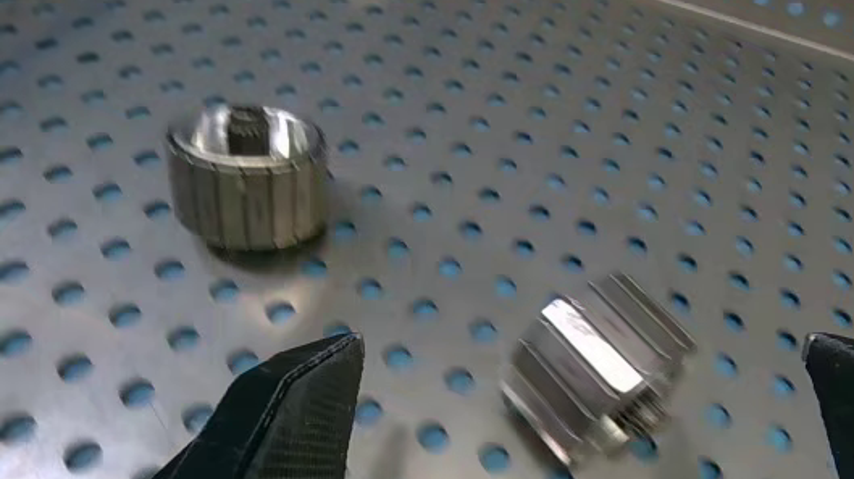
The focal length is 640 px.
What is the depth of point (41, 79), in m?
0.191
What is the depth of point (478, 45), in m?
0.238
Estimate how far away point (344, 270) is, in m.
0.162
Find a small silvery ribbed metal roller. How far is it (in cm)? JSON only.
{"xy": [246, 165], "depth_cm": 14.7}
